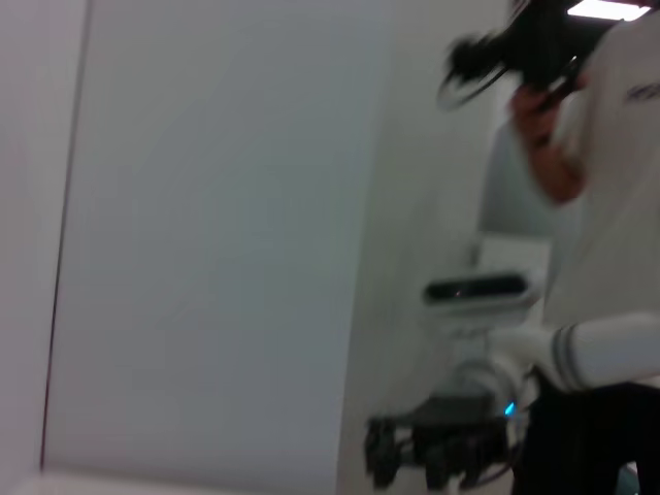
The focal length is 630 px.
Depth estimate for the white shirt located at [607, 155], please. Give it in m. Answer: 1.033 m
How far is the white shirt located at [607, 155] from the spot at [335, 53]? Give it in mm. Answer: 498 mm
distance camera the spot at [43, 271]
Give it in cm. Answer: 76.7 cm
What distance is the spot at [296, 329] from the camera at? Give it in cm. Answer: 82.4 cm
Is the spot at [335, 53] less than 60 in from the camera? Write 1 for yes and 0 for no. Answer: 1
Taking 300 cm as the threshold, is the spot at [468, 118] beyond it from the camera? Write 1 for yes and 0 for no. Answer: 0
